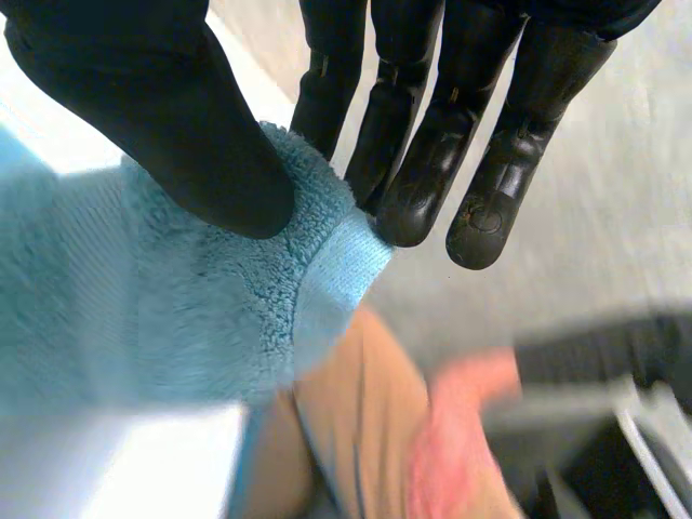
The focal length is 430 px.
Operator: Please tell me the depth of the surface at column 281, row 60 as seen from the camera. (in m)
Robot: Its depth is about 0.594 m.
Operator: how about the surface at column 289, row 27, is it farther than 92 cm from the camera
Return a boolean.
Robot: False
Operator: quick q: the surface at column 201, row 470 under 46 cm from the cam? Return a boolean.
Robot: True
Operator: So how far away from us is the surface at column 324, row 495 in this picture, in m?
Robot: It's about 0.451 m away.
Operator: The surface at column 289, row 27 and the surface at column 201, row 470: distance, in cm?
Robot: My estimate is 54.5 cm.
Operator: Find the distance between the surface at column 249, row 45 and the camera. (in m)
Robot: I'd say 0.584 m.
